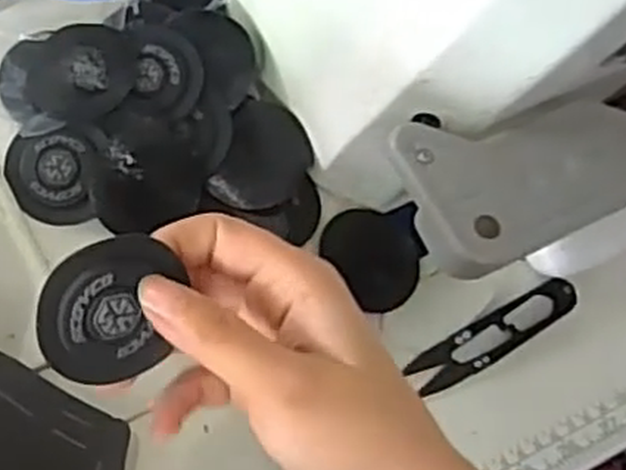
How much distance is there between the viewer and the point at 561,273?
0.479 meters

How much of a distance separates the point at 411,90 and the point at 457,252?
0.069 metres

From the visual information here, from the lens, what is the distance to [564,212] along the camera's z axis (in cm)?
38.6

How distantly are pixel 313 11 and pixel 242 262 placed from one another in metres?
0.157

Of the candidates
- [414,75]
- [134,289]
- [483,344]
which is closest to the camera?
[134,289]

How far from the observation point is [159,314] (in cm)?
27.5

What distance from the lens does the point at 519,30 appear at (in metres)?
0.338

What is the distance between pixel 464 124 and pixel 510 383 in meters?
0.137

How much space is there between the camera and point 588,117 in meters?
0.402

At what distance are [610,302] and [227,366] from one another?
0.277 meters

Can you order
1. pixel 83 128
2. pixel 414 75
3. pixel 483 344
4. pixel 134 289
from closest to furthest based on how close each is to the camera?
pixel 134 289 → pixel 414 75 → pixel 83 128 → pixel 483 344

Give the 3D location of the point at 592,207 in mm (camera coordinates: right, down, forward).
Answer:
(109, -10, 394)

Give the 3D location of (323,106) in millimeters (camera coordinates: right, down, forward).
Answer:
(3, -59, 428)

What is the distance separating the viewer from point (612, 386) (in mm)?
475

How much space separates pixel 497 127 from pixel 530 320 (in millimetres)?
121

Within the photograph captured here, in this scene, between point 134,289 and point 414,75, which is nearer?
point 134,289

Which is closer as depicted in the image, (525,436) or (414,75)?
(414,75)

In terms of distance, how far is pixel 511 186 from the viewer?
0.385m

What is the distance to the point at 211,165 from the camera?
1.426ft

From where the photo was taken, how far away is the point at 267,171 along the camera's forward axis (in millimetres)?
455

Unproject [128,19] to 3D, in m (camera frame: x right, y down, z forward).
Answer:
(-0.093, -0.108, 0.443)

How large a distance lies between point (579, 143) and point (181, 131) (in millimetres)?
173

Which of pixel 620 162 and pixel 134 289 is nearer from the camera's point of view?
pixel 134 289
